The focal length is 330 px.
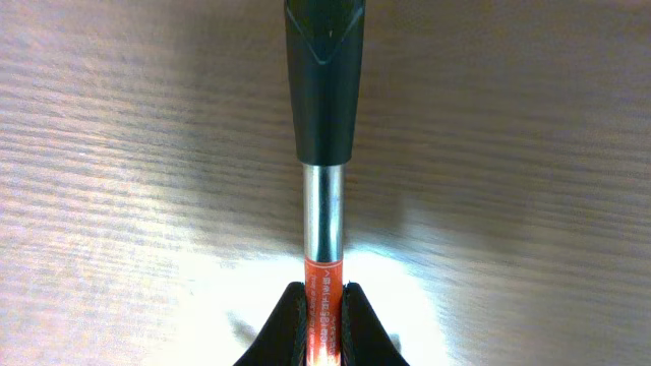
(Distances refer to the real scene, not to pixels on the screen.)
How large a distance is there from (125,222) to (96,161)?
0.02 metres

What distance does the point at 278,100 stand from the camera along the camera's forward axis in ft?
0.33

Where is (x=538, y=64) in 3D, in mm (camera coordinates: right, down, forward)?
(62, -35, 96)

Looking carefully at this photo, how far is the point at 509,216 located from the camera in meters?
0.11

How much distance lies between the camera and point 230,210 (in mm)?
112

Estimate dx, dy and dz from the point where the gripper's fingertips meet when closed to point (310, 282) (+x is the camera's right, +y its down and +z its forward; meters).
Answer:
(-0.004, -0.008, -0.008)

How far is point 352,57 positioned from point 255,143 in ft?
0.15

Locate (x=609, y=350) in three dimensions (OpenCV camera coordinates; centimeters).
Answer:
(10.3, 6.1, 12.0)

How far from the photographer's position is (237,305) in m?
0.12

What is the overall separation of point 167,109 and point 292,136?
4.1cm

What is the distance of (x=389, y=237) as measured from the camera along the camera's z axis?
11.2 centimetres

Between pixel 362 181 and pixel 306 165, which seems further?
pixel 362 181

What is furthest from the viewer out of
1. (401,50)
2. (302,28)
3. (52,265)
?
(52,265)

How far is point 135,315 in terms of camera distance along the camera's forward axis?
0.410 feet

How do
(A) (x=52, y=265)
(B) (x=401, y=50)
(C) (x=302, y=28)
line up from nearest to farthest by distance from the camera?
(C) (x=302, y=28) → (B) (x=401, y=50) → (A) (x=52, y=265)

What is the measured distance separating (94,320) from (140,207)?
0.05m

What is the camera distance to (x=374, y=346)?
0.198 feet

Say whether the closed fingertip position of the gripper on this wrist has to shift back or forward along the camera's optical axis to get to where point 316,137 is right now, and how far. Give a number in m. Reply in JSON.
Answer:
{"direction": "back", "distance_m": 0.017}

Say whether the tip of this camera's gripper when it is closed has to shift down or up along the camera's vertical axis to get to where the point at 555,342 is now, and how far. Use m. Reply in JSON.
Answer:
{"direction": "down", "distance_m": 0.025}

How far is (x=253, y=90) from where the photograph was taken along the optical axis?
101mm

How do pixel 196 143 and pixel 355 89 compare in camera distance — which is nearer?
pixel 355 89

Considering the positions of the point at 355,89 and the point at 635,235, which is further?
the point at 635,235

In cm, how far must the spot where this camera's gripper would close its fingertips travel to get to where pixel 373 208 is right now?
3.3

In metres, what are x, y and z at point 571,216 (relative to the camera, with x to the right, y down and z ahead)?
(0.080, 0.011, 0.107)

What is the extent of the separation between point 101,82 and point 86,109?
0.034 feet

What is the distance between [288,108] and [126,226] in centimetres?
7.1

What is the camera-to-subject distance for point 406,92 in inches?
3.90
